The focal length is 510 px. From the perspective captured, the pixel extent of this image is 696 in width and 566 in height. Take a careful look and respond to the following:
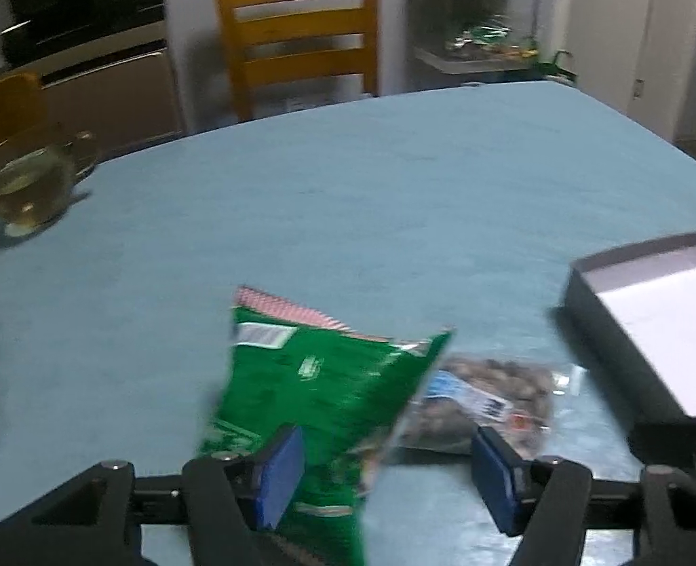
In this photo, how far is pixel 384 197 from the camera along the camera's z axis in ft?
1.491

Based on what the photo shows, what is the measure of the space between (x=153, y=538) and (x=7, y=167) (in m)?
0.391

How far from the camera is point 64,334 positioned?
0.341 meters

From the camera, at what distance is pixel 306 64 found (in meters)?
1.261

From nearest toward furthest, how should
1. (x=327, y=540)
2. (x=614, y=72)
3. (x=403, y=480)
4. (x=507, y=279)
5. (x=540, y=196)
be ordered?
(x=327, y=540), (x=403, y=480), (x=507, y=279), (x=540, y=196), (x=614, y=72)

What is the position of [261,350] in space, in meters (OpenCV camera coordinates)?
(-0.038, 0.029, 0.216)

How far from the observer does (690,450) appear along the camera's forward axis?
0.125m

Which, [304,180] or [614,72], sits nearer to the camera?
[304,180]

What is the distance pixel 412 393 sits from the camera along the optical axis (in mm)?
217

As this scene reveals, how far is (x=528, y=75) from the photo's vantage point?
154.9cm

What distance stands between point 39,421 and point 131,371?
7.8cm

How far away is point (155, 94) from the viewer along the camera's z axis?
977 mm

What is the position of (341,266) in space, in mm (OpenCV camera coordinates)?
(-5, -13, 383)

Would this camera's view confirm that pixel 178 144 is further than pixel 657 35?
No

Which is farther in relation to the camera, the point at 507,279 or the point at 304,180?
the point at 304,180

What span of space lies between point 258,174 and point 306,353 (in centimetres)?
33.2

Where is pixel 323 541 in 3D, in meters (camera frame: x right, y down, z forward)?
(-0.011, 0.109, 0.192)

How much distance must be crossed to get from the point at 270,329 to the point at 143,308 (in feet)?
0.579

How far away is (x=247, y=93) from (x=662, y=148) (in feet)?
3.399

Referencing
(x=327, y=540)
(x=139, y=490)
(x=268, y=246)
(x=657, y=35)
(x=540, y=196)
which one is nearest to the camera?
(x=139, y=490)

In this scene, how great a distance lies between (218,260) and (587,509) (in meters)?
0.358

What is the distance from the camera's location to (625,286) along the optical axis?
342mm

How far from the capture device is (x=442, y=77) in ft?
4.879
